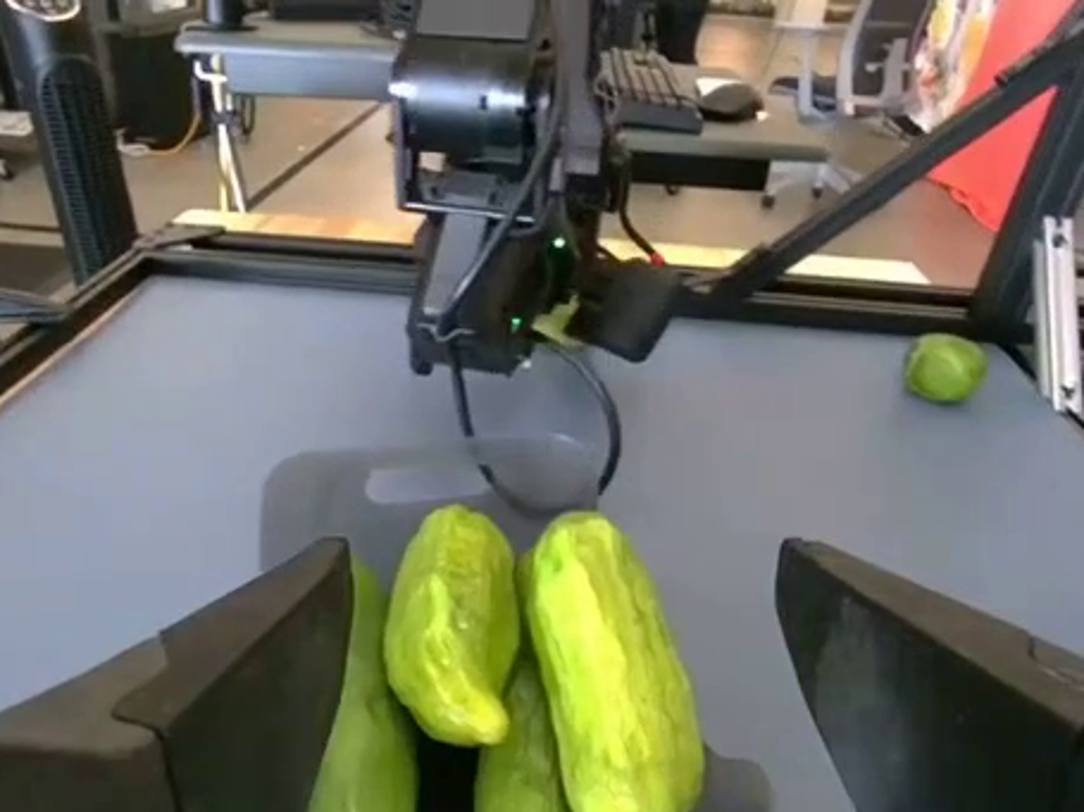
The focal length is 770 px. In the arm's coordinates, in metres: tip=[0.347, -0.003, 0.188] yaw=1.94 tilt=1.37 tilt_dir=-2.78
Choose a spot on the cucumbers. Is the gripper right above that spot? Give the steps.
Cucumbers: at (542, 656)
Spot straight below the gripper: below the image
Gap right in the image ~ 0.010 m
Gap up in the image ~ 0.099 m
Image right, in the arm's axes = (cos(yaw), sin(yaw)) = (cos(1.94), sin(1.94)) = (-0.361, 0.933)
Image up, in the arm's axes = (-sin(yaw), cos(yaw)) = (-0.933, -0.361)
Move = gap right * image right + gap up * image up = 0.010 * (-0.361, 0.933) + 0.099 * (-0.933, -0.361) = (-0.096, -0.026) m
Target = tip + move = (0.347, -0.003) + (-0.096, -0.026) = (0.251, -0.029) m
Length of the move = sqrt((-0.096)**2 + (-0.026)**2) = 0.099 m
Lined up (within 0.02 m)? 0.099 >= 0.02, so no
